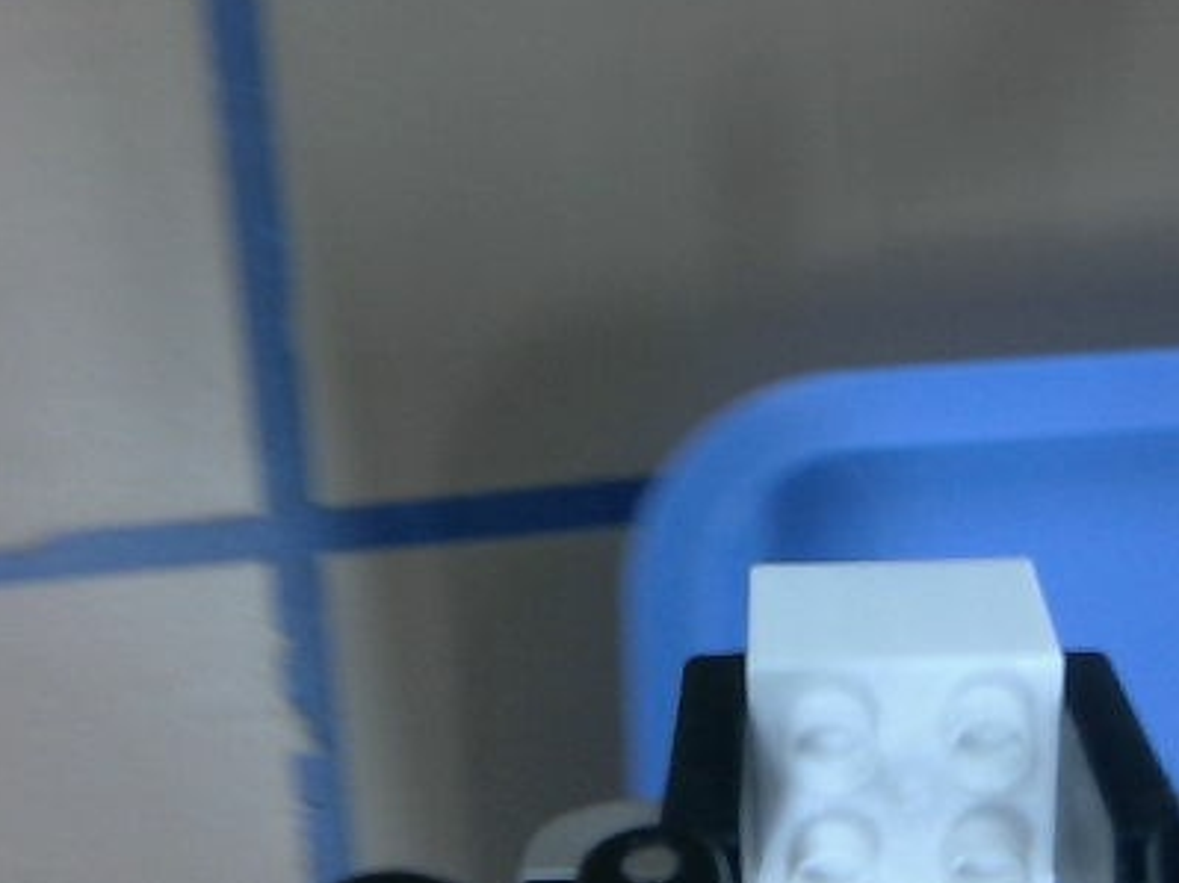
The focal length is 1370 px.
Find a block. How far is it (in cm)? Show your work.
Position in the image: (902, 677)
Edges: (749, 741), (1056, 741)
Size in pixels = 1056 - 749 = 307 px
True size ≈ 3.1 cm
Distance from the camera = focal length · true size / size in pixels = 1370 · 3.1 / 307 = 13.8 cm
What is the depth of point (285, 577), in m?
0.26
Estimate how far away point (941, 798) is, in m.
0.14
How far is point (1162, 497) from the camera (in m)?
0.27
